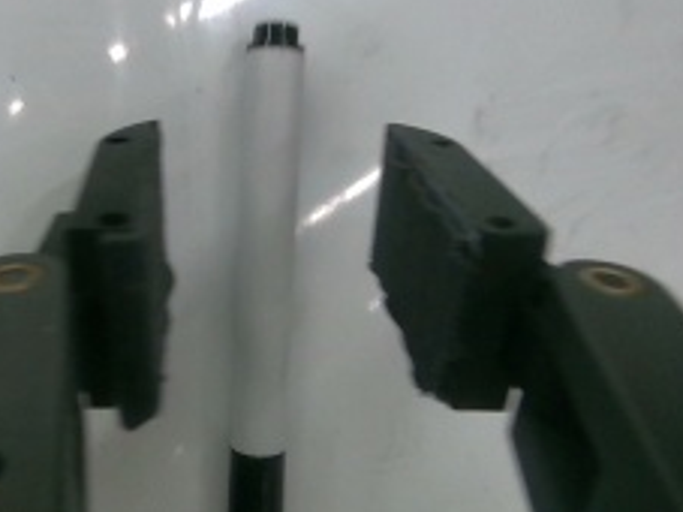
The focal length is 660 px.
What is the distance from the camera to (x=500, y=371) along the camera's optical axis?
0.090m

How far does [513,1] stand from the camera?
0.475 ft

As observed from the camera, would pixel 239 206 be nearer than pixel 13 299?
No

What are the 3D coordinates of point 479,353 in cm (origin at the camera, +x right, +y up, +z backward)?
(1.7, -1.2, -8.8)

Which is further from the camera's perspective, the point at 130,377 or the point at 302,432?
the point at 302,432

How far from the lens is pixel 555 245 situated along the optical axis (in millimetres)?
155

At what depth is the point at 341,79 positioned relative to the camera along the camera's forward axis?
12.9 cm

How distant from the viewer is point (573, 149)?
6.09 inches

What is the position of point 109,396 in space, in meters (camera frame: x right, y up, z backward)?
(-0.030, -0.018, -0.083)

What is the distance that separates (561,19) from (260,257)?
0.087 m

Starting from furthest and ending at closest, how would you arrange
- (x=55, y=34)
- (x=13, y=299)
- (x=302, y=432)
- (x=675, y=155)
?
(x=675, y=155) → (x=302, y=432) → (x=55, y=34) → (x=13, y=299)

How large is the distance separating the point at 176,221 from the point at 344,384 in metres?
0.047

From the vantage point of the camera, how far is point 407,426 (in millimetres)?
141

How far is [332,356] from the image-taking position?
0.132 metres

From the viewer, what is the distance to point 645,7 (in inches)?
6.33

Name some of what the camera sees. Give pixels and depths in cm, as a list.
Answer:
- whiteboard marker [266,254]: 11.8 cm

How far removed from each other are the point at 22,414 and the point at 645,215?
0.149 metres

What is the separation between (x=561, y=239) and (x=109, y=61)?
0.342 feet
